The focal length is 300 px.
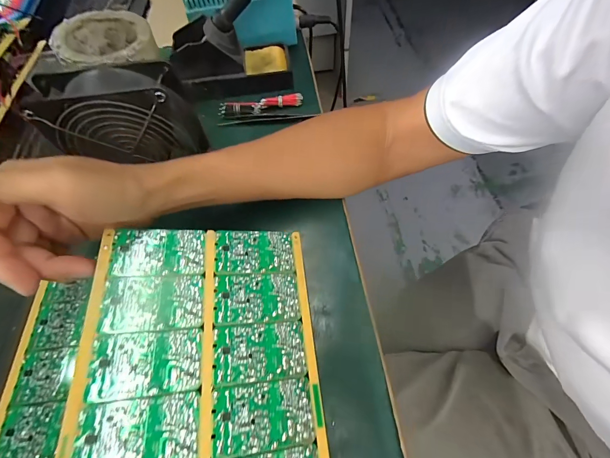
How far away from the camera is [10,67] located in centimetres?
26.8

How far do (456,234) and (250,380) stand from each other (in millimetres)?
1134

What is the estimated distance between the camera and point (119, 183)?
20.1 cm

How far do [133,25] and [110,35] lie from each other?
45mm

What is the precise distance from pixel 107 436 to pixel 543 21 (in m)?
0.350

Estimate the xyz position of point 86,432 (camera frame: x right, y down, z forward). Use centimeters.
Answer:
(-11.9, 11.0, 16.0)

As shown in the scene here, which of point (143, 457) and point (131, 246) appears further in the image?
point (131, 246)

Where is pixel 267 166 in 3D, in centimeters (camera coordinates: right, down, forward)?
(-3.3, -5.5, 26.0)

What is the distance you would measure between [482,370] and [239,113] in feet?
1.452

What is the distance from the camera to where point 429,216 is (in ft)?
3.767

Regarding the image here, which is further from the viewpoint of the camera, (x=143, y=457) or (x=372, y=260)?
(x=372, y=260)

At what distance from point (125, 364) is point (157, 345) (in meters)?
0.019

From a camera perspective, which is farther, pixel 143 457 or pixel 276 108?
pixel 276 108

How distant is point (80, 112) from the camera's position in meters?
0.236

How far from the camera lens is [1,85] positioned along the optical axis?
0.842ft

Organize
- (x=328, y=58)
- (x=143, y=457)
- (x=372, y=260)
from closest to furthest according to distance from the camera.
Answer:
(x=143, y=457) → (x=372, y=260) → (x=328, y=58)

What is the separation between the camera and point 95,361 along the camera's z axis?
0.578 ft

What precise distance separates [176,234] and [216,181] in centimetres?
5.4

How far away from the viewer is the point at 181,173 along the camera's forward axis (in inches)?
9.17

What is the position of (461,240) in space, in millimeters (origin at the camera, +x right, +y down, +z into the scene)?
(597, 46, 1128)

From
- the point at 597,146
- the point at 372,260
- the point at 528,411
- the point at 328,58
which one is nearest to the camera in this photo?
the point at 597,146

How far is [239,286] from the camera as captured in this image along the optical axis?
0.220m

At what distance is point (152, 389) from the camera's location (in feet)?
0.580
